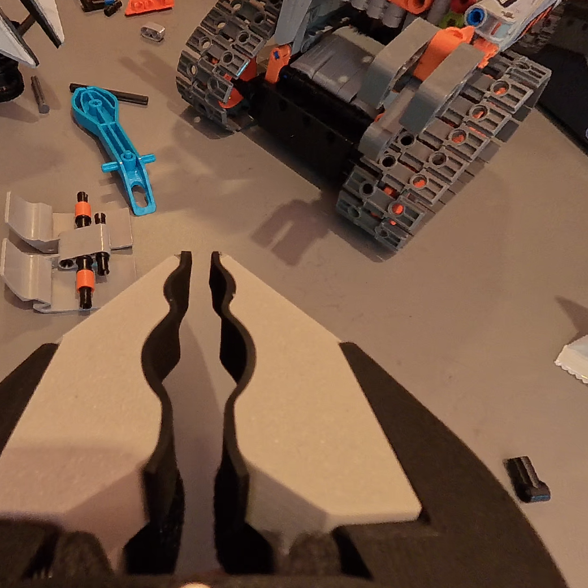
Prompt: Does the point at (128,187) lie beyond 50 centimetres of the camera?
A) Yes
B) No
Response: B)

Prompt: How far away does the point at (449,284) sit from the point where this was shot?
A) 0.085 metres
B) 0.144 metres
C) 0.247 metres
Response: C)

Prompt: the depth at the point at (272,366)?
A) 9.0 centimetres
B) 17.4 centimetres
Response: A)

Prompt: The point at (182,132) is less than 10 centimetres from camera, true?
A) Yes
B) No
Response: B)

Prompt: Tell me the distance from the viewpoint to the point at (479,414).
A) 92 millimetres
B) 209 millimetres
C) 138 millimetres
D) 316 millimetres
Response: B)

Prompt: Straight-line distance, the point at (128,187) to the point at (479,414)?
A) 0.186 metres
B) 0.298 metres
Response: A)

